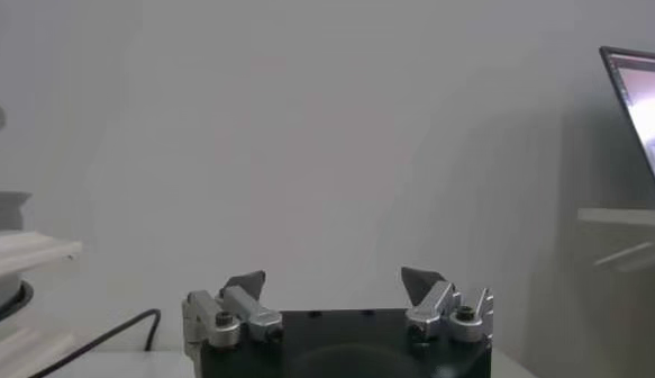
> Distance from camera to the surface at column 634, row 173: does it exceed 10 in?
yes
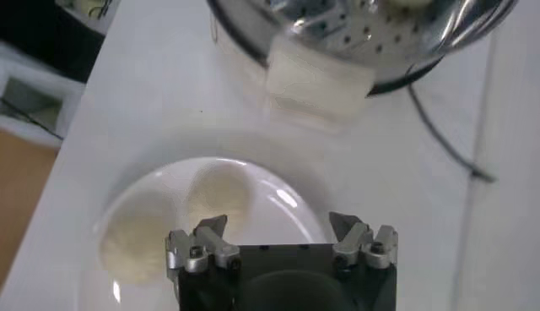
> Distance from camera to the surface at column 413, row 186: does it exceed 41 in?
no
